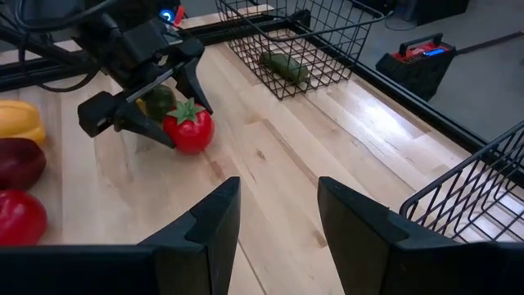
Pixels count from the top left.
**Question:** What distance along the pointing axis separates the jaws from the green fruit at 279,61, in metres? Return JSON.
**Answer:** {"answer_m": 0.445}

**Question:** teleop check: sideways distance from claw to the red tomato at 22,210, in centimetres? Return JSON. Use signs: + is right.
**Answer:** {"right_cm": -25.0}

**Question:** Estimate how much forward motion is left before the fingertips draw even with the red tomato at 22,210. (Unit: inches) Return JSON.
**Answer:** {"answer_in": 5.1}

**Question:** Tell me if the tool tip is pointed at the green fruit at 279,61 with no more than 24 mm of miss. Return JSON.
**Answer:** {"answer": false}

